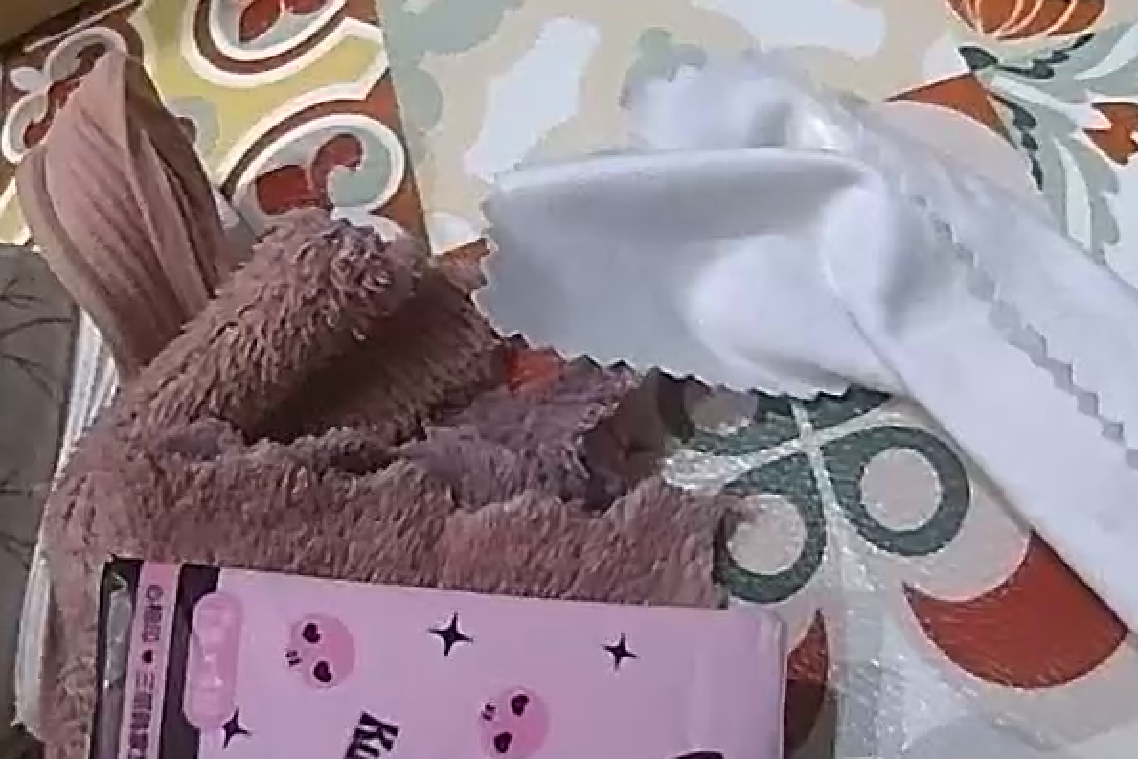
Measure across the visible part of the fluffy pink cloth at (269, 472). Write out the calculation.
True size ~ 7.9 cm
Endpoints: (42, 535), (629, 374)
Apparent size = sqrt((629 - 42)**2 + (535 - 374)**2) = 609 px
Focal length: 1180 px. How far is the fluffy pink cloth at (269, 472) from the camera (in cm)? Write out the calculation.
Distance = focal length * true size / apparent size = 1180 * 7.9 / 609 = 15.3 cm
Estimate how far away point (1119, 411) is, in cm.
12.6
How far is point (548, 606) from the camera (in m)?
0.117
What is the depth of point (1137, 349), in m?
0.128
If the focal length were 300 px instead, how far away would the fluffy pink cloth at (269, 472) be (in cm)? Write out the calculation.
Distance = focal length * true size / apparent size = 300 * 7.9 / 609 = 3.9 cm
